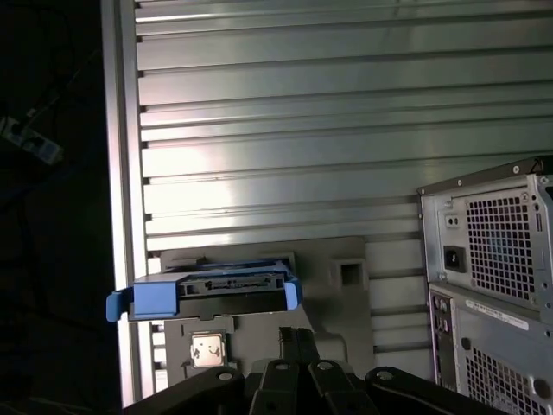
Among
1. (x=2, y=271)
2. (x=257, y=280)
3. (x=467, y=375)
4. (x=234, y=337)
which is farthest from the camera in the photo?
(x=2, y=271)

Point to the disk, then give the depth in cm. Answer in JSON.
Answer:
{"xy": [202, 289], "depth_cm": 21.4}

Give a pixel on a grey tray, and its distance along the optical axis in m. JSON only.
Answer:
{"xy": [333, 321], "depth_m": 0.364}

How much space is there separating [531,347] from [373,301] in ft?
0.53

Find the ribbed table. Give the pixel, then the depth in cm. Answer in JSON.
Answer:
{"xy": [302, 129], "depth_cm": 37.7}

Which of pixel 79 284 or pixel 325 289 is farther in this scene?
pixel 79 284

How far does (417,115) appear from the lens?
1.244ft

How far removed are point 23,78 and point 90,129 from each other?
11.72 inches

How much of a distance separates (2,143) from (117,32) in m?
1.12

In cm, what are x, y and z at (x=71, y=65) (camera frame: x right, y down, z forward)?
(-73.4, -52.5, 120.8)

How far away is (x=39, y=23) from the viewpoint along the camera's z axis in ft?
3.98

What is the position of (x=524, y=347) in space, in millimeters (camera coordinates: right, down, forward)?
(165, 90, 225)

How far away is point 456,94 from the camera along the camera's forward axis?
381 mm

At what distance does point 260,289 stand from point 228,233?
164mm

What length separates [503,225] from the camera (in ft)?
0.86

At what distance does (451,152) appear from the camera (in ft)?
1.24

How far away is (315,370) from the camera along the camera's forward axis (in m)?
0.11

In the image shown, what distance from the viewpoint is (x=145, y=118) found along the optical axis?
0.37 meters

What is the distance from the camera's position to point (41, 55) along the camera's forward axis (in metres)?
1.21

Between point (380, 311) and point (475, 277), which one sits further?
point (380, 311)
